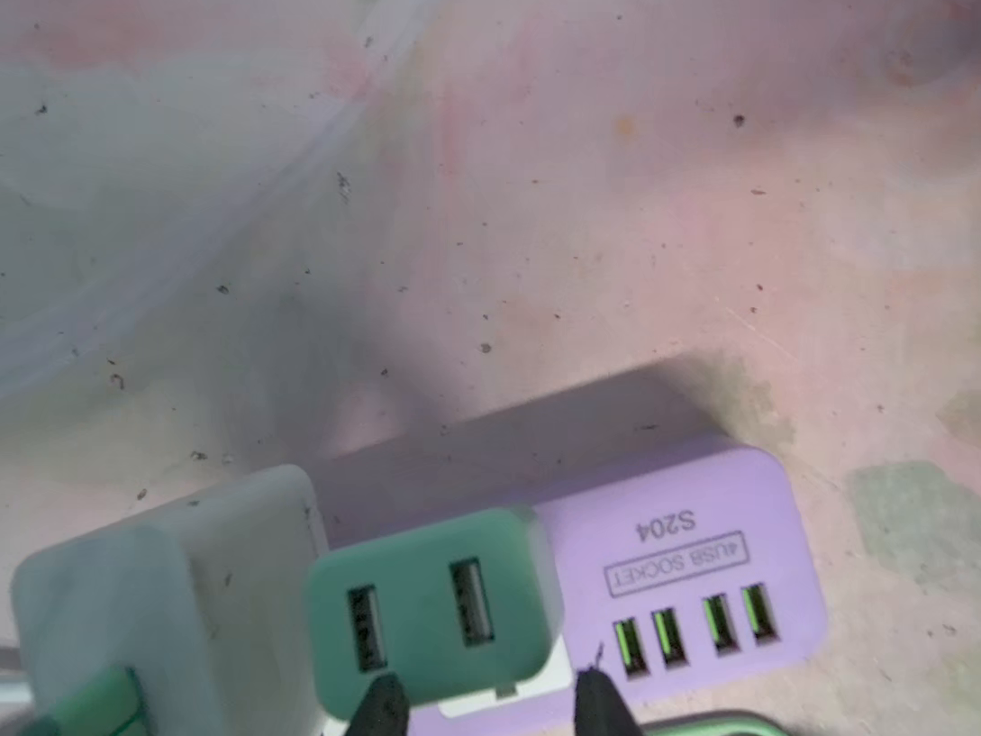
1. Swiping on a touchscreen showing this image from the white adapter near (178, 631) straight over to the green two-port adapter near (431, 610), would the swipe go left or right?
1: left
2: right
2
2. If the green two-port adapter near (431, 610) and the white adapter near (178, 631) swapped places, which one would move rightward in the picture, the green two-port adapter near (431, 610) or the white adapter near (178, 631)?
1: the white adapter
2: the green two-port adapter
1
